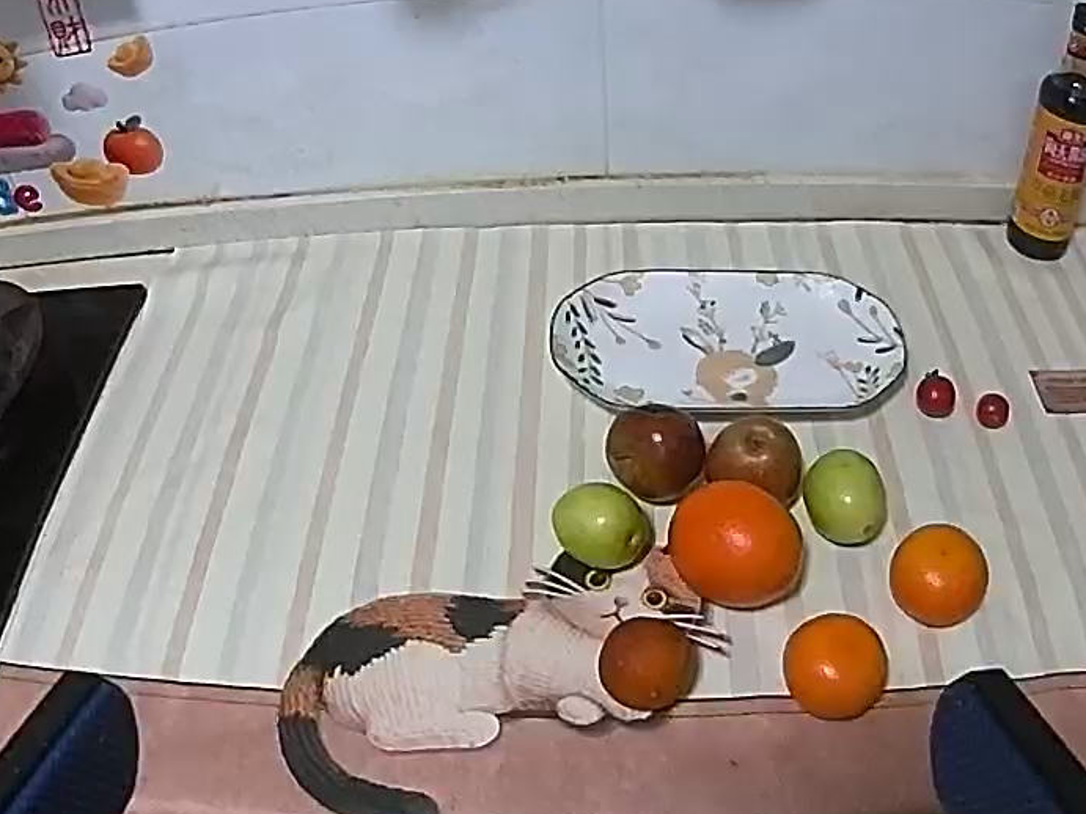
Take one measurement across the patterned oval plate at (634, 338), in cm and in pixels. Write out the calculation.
True size ≈ 27.5 cm
Edge pixels: (550, 341), (902, 341)
Apparent size = 902 - 550 = 352 px
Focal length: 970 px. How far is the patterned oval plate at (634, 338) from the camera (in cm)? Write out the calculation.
Depth = focal length * true size / apparent size = 970 * 27.5 / 352 = 75.8 cm
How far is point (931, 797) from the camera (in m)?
0.481
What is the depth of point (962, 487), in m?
0.633
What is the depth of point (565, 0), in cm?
72.9
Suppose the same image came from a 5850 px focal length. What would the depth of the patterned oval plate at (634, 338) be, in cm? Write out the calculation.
Depth = focal length * true size / apparent size = 5850 * 27.5 / 352 = 457.0 cm
